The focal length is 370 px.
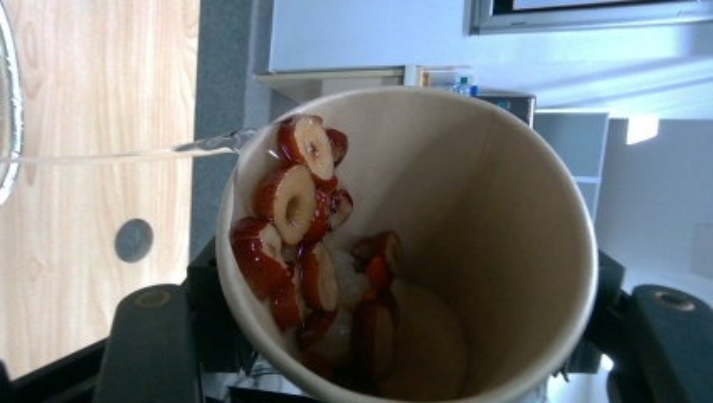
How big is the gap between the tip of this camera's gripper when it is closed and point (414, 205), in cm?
2.2

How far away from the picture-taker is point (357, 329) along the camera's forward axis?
3.65 inches

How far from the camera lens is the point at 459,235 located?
12.3 cm

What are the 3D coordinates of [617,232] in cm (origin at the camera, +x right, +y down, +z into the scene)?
(148.6, 17.8, 205.1)

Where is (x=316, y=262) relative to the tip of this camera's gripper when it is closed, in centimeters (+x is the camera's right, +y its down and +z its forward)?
(-1.8, 0.8, -2.4)

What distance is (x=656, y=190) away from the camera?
1.968 m

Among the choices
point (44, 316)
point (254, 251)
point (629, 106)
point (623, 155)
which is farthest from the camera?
point (623, 155)

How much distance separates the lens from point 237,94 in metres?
1.495

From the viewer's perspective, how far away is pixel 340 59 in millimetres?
1473

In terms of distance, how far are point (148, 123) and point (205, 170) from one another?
39.19 inches

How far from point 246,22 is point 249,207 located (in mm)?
1677

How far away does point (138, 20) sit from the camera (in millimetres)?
389

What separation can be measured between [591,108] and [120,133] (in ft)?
6.701

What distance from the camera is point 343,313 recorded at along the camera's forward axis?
0.095m

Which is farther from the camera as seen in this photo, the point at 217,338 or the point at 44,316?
the point at 44,316

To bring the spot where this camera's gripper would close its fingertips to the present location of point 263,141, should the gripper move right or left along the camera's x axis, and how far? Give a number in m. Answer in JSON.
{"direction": "left", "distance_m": 0.030}

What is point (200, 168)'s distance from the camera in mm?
1330

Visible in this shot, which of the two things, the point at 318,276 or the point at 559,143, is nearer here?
the point at 318,276

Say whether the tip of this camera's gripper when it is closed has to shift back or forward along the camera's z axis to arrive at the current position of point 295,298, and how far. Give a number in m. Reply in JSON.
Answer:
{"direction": "back", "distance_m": 0.031}

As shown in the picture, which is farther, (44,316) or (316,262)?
(44,316)

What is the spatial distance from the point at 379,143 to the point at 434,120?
1.8 centimetres

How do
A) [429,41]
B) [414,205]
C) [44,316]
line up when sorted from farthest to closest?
[429,41] > [44,316] > [414,205]

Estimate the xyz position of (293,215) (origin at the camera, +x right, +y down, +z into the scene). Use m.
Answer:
(-0.015, 0.003, 0.086)

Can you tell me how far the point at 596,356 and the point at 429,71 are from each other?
4.757ft

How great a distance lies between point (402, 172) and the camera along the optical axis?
0.120 metres

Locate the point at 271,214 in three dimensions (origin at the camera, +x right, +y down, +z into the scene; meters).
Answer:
(-0.018, 0.003, 0.079)

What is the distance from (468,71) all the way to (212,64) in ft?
3.130
